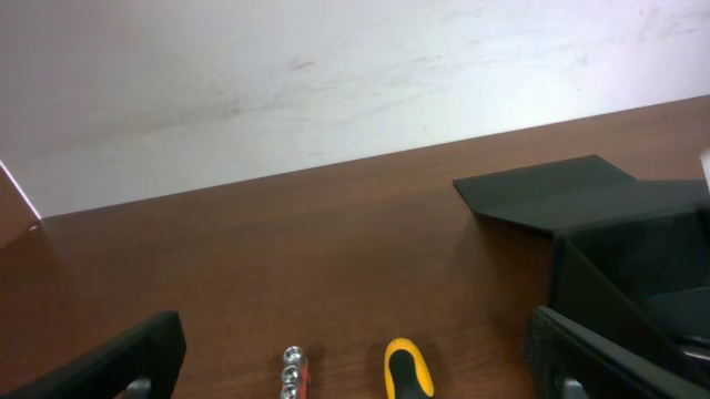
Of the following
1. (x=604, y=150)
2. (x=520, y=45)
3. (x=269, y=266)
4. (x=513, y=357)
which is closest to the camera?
(x=513, y=357)

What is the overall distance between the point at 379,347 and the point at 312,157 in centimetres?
39.6

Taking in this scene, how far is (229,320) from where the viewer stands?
34.2cm

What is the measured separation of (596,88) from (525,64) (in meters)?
0.14

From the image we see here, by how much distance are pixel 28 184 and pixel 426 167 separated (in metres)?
0.66

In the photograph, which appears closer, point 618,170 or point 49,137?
point 618,170

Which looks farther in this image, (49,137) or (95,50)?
(49,137)

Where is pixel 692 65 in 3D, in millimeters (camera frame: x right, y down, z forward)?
(566, -227, 602)

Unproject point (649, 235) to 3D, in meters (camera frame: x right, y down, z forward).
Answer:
(0.214, 0.026, 0.260)

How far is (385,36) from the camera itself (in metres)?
0.54

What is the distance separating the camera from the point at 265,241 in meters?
0.45

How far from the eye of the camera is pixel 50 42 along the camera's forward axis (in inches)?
20.07

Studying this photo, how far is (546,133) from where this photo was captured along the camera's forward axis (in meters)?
0.60

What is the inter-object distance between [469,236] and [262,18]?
1.373ft

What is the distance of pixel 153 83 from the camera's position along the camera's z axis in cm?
54.6

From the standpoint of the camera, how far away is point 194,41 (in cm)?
52.5

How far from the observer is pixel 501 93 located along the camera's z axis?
1.965ft
